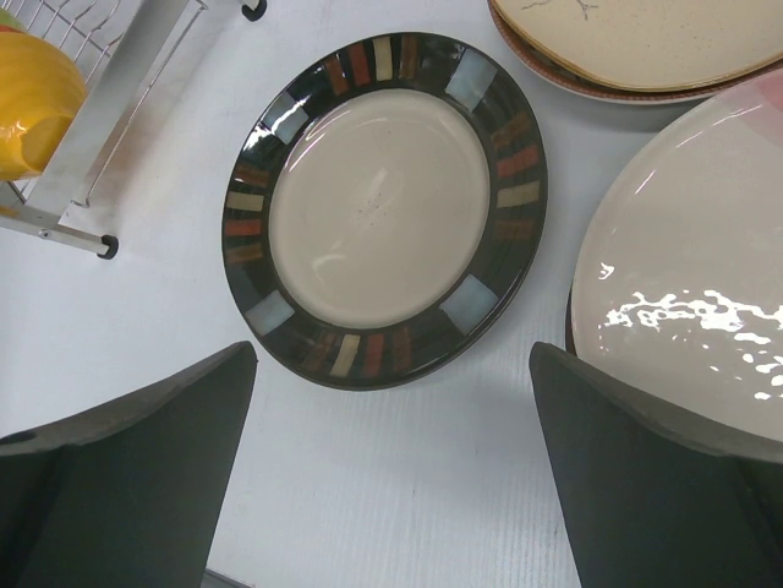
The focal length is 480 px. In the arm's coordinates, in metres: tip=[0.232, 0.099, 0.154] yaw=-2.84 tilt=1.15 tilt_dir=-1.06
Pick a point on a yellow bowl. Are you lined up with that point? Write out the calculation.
Yellow bowl: at (42, 85)
Going straight down, the gripper lands at: (496, 382)
Offset right in the picture ≈ -0.306 m
Offset up in the picture ≈ 0.223 m
Picture right, in the arm's axes = (cos(yaw), sin(yaw)) = (cos(-2.84), sin(-2.84)) = (-0.955, -0.297)
Picture up, in the arm's axes = (-sin(yaw), cos(yaw)) = (0.297, -0.955)
Move = offset right × picture right + offset up × picture up = -0.306 × (-0.955, -0.297) + 0.223 × (0.297, -0.955) = (0.358, -0.122) m
Goal = tip + move = (0.232, 0.099) + (0.358, -0.122) = (0.590, -0.023) m
Length of the move = √(0.358² + (-0.122)²) = 0.378 m
Lined up (within 0.02 m)? 0.378 ≥ 0.02, so no
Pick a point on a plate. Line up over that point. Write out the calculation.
Plate: at (387, 196)
Going straight down, the gripper lands at: (496, 382)
Offset right in the picture ≈ -0.059 m
Offset up in the picture ≈ 0.117 m
Picture right, in the arm's axes = (cos(yaw), sin(yaw)) = (cos(-2.84), sin(-2.84)) = (-0.955, -0.297)
Picture up, in the arm's axes = (-sin(yaw), cos(yaw)) = (0.297, -0.955)
Move = offset right × picture right + offset up × picture up = -0.059 × (-0.955, -0.297) + 0.117 × (0.297, -0.955) = (0.091, -0.094) m
Goal = tip + move = (0.232, 0.099) + (0.091, -0.094) = (0.323, 0.005) m
Length of the move = √(0.091² + (-0.094)²) = 0.131 m
Lined up already (within 0.02 m)? 0.131 ≥ 0.02, so no
